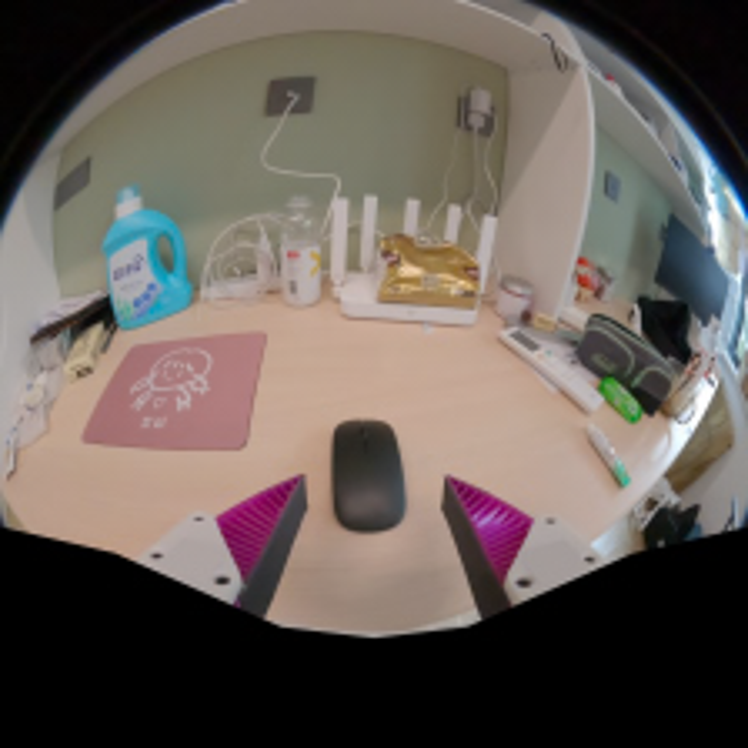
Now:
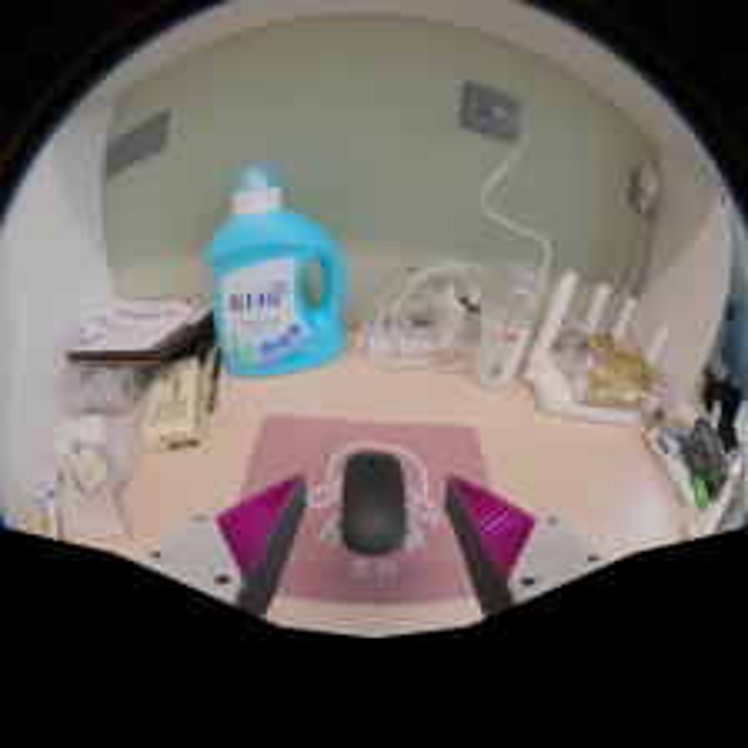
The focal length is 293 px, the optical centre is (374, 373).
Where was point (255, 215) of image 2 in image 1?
[125, 216]
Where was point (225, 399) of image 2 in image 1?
[115, 343]
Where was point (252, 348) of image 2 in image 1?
[128, 305]
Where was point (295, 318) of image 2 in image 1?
[151, 278]
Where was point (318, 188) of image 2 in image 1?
[172, 189]
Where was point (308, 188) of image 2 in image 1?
[167, 191]
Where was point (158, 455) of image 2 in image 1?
[72, 383]
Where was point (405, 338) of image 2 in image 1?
[234, 282]
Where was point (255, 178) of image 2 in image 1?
[128, 193]
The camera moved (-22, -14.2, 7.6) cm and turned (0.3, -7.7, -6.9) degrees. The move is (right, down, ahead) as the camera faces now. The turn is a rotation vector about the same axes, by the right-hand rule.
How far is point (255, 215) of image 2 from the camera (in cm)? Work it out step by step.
In image 1: (125, 216)
Lens distortion: too large to triangulate
Estimated depth: about 26.9 cm
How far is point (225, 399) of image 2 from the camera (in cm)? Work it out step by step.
In image 1: (115, 343)
Lens distortion: too large to triangulate
Estimated depth: about 35.9 cm
